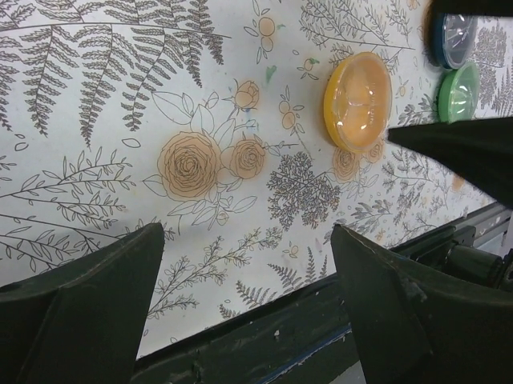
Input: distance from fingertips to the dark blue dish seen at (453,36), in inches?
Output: 12.2 inches, roughly.
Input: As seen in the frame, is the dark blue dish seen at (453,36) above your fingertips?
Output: Yes.
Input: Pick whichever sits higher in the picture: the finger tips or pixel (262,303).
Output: The finger tips are higher in the picture.
